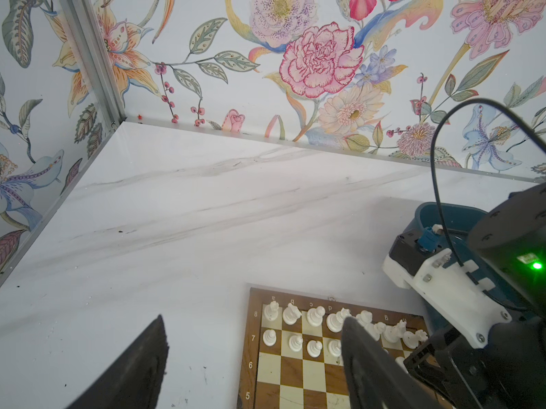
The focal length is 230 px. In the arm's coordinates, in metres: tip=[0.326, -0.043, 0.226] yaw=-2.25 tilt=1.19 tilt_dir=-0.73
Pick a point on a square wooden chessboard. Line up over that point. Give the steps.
Square wooden chessboard: pixel (288, 381)
Spot straight below the gripper: (229, 387)
Offset right in the image ≈ 0.064 m
Offset up in the image ≈ 0.003 m
Image right, in the arm's axes = (cos(yaw), sin(yaw)) = (cos(-2.25), sin(-2.25)) = (-0.628, -0.778)
Image up, in the arm's axes = (-sin(yaw), cos(yaw)) = (0.778, -0.628)
Move = offset right × image right + offset up × image up = 0.064 × (-0.628, -0.778) + 0.003 × (0.778, -0.628) = (-0.038, -0.052) m
Target = tip + move = (0.326, -0.043) + (-0.038, -0.052) = (0.288, -0.095) m
Distance to move = √((-0.038)² + (-0.052)²) = 0.064 m
Lined up already (within 0.02 m)? 0.064 ≥ 0.02, so no
